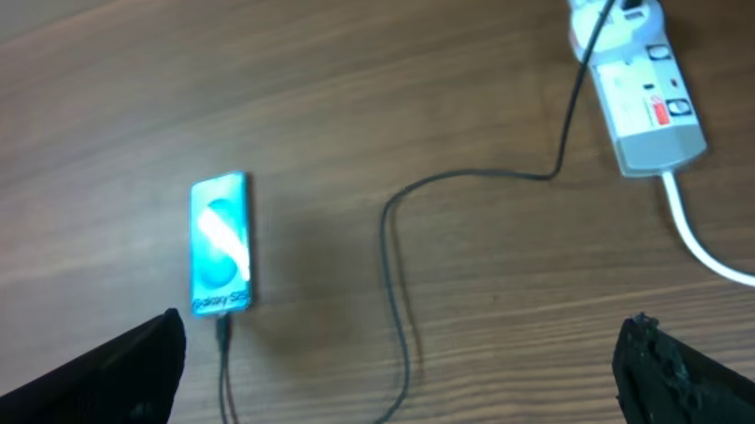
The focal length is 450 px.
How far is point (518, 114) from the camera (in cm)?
43.5
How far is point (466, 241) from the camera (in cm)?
41.1
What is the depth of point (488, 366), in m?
0.375
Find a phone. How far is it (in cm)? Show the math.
Position in the image: (219, 194)
Opposite edges: (219, 177), (222, 312)
Size in pixels = √((222 − 219)² + (312 − 177)²) = 135 px
Actual size ≈ 14.3 cm
Depth = focal length × actual size ÷ size in pixels = 450 × 14.3 ÷ 135 = 47.7 cm
